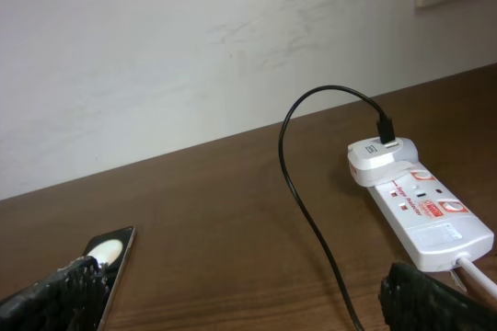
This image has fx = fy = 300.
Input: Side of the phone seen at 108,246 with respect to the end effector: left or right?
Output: I'm going with left.
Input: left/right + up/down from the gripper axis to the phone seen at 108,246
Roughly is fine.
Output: Go 0.19 m left and 0.20 m down.
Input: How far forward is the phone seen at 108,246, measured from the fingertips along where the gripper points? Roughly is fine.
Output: Roughly 0.25 m ahead of the tips.
